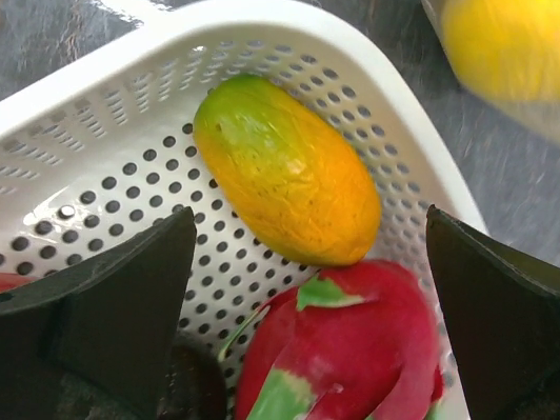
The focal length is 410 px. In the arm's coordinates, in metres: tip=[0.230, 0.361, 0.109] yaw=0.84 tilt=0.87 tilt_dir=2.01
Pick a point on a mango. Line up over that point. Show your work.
Mango: pixel (294, 180)
Where the gripper would land: (278, 210)
Gap right in the picture ~ 0.006 m
Gap up in the picture ~ 0.012 m
Picture right, in the arm's axes = (cos(yaw), sin(yaw)) = (cos(0.84), sin(0.84)) = (0.667, 0.745)
Picture up, in the arm's axes = (-sin(yaw), cos(yaw)) = (-0.745, 0.667)
Move = gap right * picture right + gap up * picture up = 0.006 * (0.667, 0.745) + 0.012 * (-0.745, 0.667) = (-0.005, 0.012) m
Target = tip + move = (0.230, 0.361) + (-0.005, 0.012) = (0.225, 0.373) m
Distance to move = sqrt((-0.005)**2 + 0.012**2) = 0.013 m
Lined up before the move (within 0.02 m)? 0.013 < 0.02, so yes
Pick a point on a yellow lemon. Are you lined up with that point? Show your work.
Yellow lemon: pixel (540, 19)
Where the gripper would land: (278, 210)
Gap right in the picture ~ 0.080 m
Gap up in the picture ~ 0.074 m
Picture right, in the arm's axes = (cos(yaw), sin(yaw)) = (cos(0.84), sin(0.84)) = (0.667, 0.745)
Picture up, in the arm's axes = (-sin(yaw), cos(yaw)) = (-0.745, 0.667)
Move = gap right * picture right + gap up * picture up = 0.080 * (0.667, 0.745) + 0.074 * (-0.745, 0.667) = (-0.002, 0.109) m
Target = tip + move = (0.230, 0.361) + (-0.002, 0.109) = (0.228, 0.470) m
Distance to move = sqrt((-0.002)**2 + 0.109**2) = 0.109 m
Lined up (within 0.02 m)? 0.109 >= 0.02, so no
